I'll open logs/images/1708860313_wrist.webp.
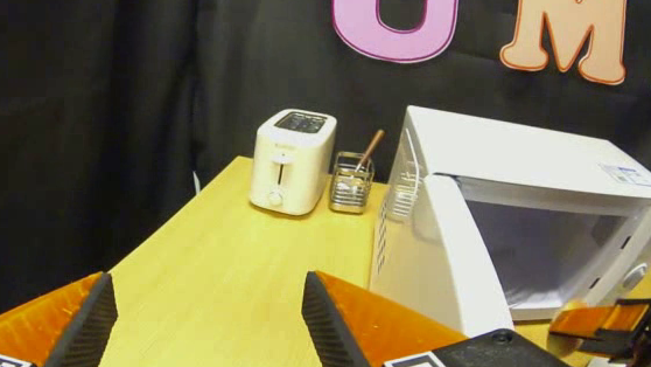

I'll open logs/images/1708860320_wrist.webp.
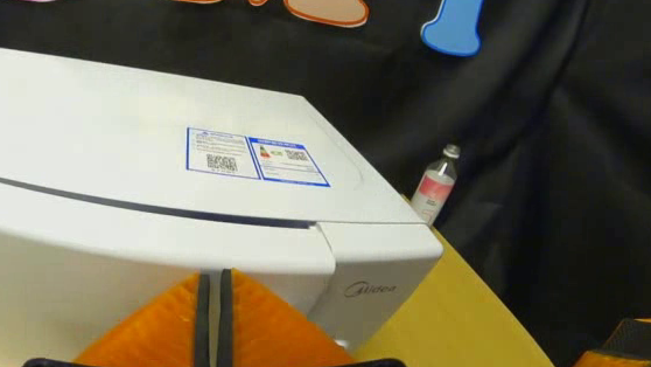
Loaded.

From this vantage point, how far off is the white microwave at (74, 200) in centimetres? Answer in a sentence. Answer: The camera sees the white microwave at (74, 200) at a depth of 12.7 cm.
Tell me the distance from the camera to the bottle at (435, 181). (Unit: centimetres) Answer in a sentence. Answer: Along the camera's viewing axis, the bottle at (435, 181) is 58.3 cm out.
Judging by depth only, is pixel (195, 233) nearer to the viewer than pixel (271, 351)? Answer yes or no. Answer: no
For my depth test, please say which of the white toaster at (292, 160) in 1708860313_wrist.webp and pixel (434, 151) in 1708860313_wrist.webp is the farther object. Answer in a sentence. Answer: When the white toaster at (292, 160) in 1708860313_wrist.webp and pixel (434, 151) in 1708860313_wrist.webp are compared by camera distance, the farther is the white toaster at (292, 160) in 1708860313_wrist.webp.
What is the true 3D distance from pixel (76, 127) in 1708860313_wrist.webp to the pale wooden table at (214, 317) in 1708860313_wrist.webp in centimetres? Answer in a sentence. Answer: The 3D distance between pixel (76, 127) in 1708860313_wrist.webp and the pale wooden table at (214, 317) in 1708860313_wrist.webp comes to 39.8 cm.
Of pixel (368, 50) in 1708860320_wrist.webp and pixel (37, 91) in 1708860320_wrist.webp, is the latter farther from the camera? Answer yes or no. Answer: no
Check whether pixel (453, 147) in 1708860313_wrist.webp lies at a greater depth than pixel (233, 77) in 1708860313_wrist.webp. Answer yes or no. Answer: no
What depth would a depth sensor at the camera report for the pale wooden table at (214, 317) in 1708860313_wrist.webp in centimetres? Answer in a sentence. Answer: The depth at the pale wooden table at (214, 317) in 1708860313_wrist.webp is 41.8 cm.
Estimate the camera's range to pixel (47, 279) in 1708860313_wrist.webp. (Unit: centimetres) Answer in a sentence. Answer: Seen from the camera, pixel (47, 279) in 1708860313_wrist.webp lies at a depth of 50.3 cm.
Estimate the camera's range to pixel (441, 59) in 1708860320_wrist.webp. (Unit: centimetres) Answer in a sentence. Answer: The depth of pixel (441, 59) in 1708860320_wrist.webp is 61.5 cm.
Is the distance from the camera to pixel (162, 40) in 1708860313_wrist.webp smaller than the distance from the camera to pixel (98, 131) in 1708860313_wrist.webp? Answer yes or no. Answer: no
